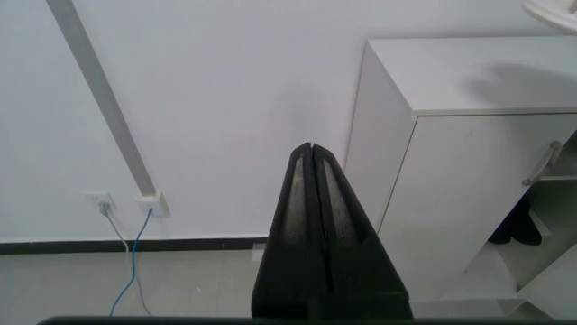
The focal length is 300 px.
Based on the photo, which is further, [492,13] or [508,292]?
[508,292]

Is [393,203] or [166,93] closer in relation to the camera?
[393,203]

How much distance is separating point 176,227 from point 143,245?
13.2 centimetres

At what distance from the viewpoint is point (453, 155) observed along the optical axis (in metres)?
0.399

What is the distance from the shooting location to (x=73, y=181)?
0.712 m

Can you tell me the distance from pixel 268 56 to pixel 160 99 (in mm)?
233

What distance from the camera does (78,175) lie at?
2.297 feet

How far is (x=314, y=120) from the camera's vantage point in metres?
0.635

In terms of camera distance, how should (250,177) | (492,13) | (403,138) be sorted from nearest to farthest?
1. (403,138)
2. (492,13)
3. (250,177)

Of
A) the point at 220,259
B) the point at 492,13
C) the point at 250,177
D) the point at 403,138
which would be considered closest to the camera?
the point at 403,138

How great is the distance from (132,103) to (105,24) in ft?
0.481

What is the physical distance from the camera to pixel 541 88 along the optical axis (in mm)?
393

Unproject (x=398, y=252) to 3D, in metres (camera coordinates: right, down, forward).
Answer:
(0.213, 0.164, 0.567)

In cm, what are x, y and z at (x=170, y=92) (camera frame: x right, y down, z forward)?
(-23.0, -14.5, 57.8)

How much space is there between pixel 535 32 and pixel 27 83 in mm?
964

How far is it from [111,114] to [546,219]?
3.085ft

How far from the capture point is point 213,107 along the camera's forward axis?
1.981 feet

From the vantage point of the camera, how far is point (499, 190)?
0.457 metres

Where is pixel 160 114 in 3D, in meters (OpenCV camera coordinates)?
(-0.262, -0.108, 0.607)

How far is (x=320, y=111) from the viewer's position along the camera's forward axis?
62.2 cm

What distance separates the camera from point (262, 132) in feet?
2.129

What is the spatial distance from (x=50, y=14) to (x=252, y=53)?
33.2cm

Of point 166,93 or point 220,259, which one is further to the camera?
point 220,259
